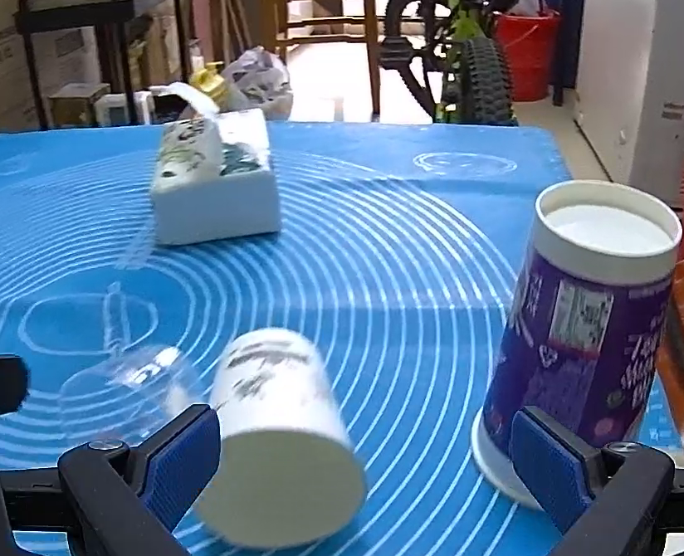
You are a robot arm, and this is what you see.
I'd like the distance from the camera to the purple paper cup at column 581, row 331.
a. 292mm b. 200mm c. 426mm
b
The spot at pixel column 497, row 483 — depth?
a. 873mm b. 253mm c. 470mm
b
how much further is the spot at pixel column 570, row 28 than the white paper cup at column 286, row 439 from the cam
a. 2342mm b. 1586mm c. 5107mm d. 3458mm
b
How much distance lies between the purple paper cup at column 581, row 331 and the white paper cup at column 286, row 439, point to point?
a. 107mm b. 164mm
a
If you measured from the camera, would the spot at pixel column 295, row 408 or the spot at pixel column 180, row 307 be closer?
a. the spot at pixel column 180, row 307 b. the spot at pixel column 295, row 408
b
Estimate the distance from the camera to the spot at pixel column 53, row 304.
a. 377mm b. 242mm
a
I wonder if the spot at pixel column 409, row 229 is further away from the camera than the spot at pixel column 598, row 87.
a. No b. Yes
a
